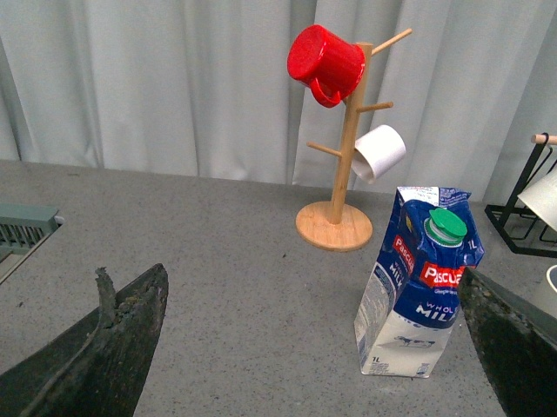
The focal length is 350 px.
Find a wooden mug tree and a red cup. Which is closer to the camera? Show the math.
Wooden mug tree: at (332, 225), depth: about 58.7 cm
Red cup: at (327, 64), depth: about 40.0 cm
Comparison: 40.0 < 58.7
Answer: red cup
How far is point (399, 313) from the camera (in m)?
0.31
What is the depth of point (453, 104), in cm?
60.6
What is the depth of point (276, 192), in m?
0.69
